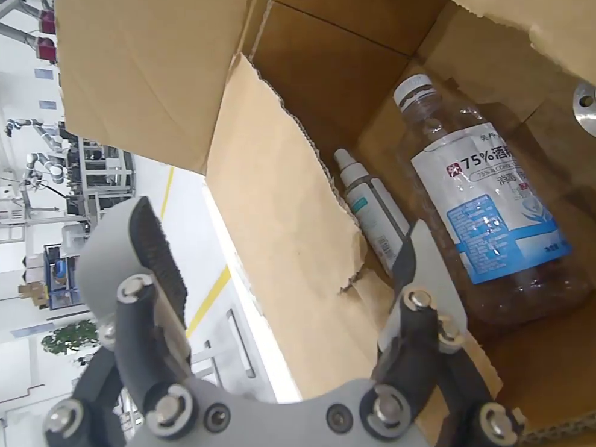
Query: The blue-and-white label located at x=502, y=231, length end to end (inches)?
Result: Probably 3.7 in.
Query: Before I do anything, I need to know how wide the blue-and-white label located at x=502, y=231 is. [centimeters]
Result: 5.4 cm
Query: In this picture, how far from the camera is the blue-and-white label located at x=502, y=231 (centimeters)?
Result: 16.2 cm or so.
